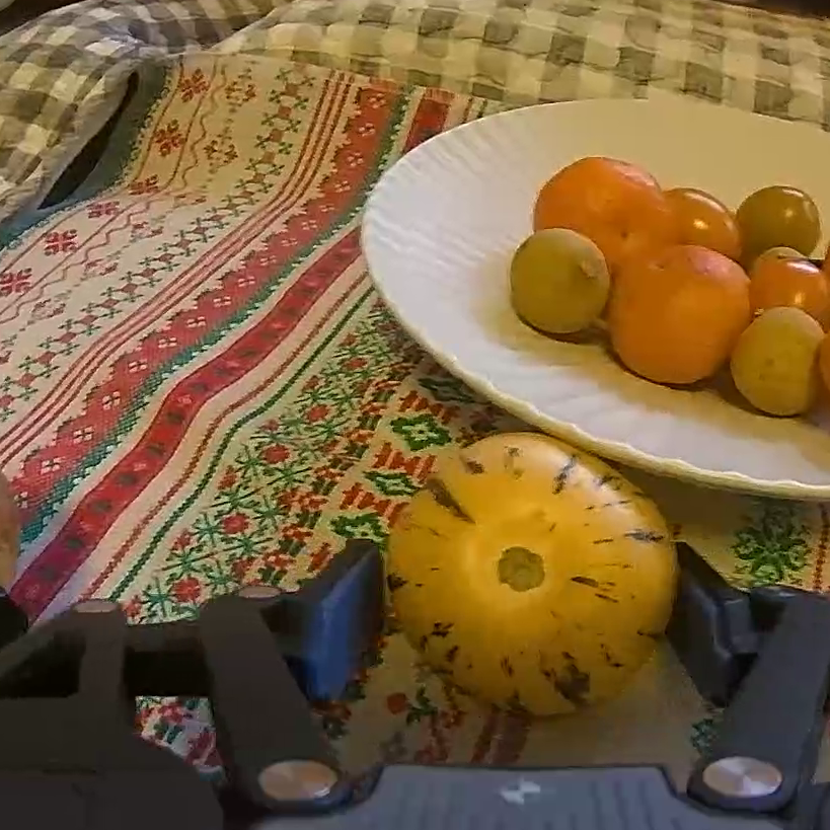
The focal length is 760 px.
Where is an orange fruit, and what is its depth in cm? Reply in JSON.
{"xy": [678, 310], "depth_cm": 18.3}
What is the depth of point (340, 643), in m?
0.11
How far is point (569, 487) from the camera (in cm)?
13.0
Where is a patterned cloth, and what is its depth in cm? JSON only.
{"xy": [195, 392], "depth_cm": 20.6}
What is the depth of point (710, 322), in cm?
18.1
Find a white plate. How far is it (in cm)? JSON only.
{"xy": [448, 214], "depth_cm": 22.6}
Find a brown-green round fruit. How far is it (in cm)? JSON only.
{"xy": [560, 274], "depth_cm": 18.8}
